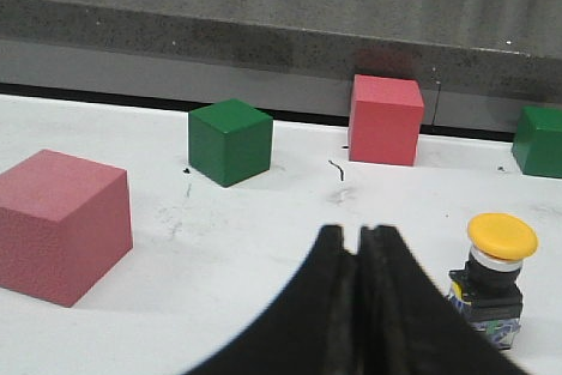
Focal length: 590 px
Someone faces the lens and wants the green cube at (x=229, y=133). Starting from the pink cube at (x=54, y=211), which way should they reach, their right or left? Left
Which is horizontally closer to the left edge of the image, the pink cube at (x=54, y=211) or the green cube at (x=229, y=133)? The pink cube
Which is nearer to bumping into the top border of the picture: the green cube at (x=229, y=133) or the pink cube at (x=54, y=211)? The green cube
